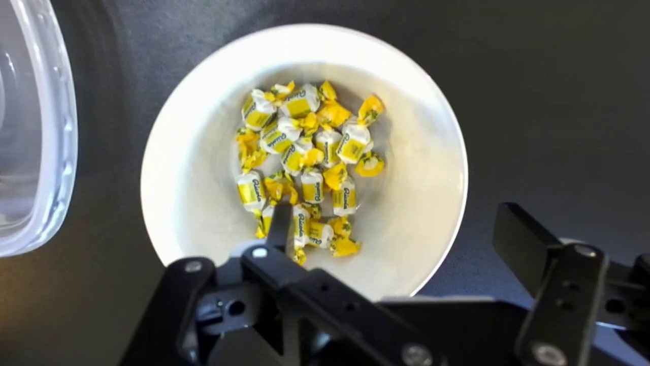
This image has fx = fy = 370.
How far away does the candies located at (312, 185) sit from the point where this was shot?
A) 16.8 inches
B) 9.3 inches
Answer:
B
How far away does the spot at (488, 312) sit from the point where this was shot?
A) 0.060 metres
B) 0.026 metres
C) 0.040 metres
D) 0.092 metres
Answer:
D
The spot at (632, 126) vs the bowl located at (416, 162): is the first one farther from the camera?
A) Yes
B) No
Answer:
A
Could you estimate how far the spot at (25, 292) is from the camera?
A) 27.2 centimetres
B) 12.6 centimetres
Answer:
A
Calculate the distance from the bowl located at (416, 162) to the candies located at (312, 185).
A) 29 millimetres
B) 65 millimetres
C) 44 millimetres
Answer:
B
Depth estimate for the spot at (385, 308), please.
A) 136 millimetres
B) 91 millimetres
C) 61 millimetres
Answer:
B
